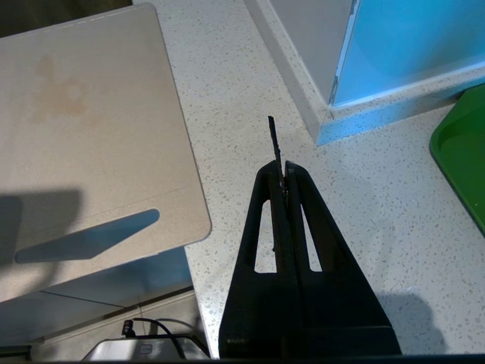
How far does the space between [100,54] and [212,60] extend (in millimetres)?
155

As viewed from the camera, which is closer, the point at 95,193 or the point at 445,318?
the point at 445,318

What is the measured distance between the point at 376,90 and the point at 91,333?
1.167 m

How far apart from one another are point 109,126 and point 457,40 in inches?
15.48

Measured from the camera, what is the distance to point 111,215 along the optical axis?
1.138 ft

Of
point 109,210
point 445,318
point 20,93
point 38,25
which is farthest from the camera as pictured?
point 38,25

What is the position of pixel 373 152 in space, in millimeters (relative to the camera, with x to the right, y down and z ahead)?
(148, -33, 365)

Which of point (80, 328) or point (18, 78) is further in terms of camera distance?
point (80, 328)

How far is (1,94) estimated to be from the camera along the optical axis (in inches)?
16.72

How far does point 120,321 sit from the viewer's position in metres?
1.105

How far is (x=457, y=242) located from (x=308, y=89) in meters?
0.218

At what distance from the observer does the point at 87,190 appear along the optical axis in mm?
361

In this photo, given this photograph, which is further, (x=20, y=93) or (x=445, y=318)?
(x=20, y=93)

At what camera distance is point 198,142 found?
1.262 ft

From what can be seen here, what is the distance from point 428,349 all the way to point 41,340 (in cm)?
118.4

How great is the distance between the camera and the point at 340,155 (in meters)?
0.366

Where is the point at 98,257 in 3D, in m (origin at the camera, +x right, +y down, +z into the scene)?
(-0.145, 0.076, 0.329)

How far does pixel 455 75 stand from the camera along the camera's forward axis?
0.355 m

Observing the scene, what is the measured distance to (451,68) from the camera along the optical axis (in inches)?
13.94

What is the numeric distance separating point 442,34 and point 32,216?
45.6 cm

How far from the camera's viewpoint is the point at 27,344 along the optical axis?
103.8 cm

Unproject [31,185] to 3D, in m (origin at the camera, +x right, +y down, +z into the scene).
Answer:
(-0.238, 0.004, 0.368)

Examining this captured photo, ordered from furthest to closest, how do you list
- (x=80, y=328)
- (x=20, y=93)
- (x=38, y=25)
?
(x=80, y=328) > (x=38, y=25) > (x=20, y=93)
